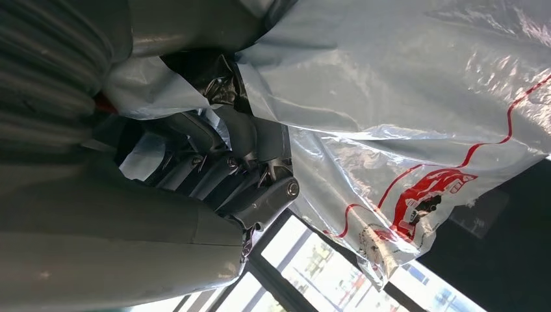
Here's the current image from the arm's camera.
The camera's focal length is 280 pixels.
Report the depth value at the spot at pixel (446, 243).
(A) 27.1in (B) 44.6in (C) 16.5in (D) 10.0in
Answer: (D)
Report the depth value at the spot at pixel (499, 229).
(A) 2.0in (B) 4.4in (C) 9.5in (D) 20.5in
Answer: (C)
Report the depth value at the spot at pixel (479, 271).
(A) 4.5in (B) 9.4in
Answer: (B)
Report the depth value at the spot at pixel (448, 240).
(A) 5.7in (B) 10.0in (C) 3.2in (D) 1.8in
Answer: (B)
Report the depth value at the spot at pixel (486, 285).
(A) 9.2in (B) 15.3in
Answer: (A)
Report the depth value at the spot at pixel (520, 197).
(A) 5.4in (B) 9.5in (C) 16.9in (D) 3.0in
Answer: (B)
